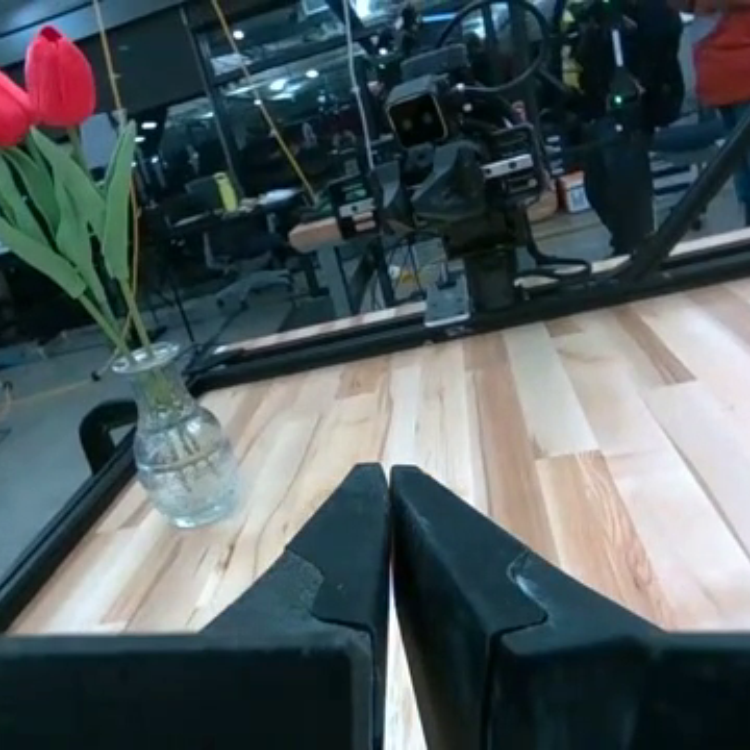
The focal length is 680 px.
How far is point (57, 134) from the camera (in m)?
0.423
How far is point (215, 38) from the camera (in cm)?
456.2
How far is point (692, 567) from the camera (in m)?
0.333
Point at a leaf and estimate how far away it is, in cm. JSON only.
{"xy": [36, 253], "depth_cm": 41.8}
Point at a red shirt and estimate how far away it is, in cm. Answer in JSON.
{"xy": [744, 48], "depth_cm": 211.3}
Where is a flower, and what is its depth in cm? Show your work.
Pixel: (59, 76)
Opposite edges: (26, 77), (92, 77)
Apparent size = 92 - 26 = 66 px
True size ≈ 3.7 cm
Distance from the camera = focal length · true size / apparent size = 680 · 3.7 / 66 = 38.1 cm
